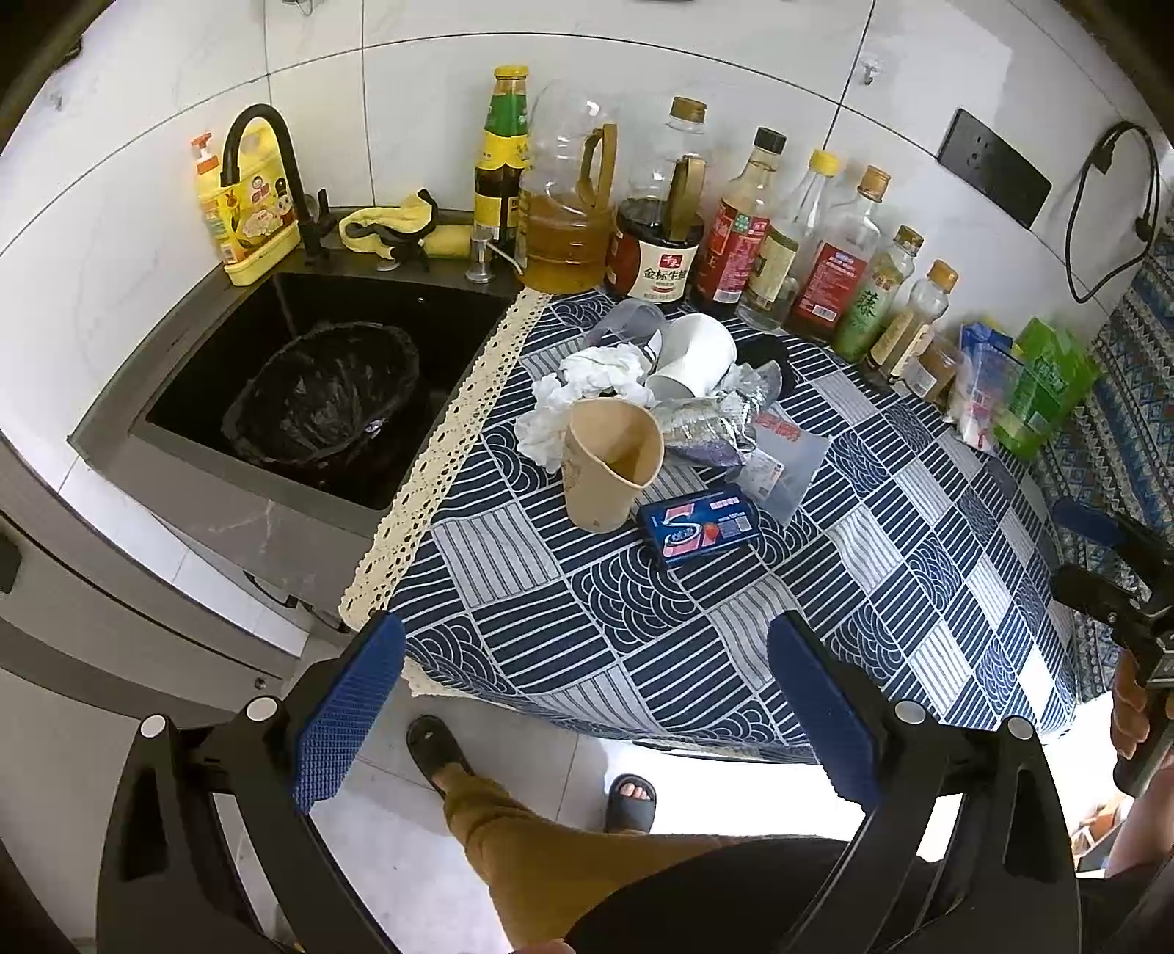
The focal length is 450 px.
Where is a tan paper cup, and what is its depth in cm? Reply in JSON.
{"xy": [613, 448], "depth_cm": 32.0}
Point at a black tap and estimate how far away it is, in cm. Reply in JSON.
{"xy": [312, 230], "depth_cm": 47.1}
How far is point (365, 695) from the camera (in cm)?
8.5
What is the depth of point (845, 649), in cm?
31.1
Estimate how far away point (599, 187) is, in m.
0.392
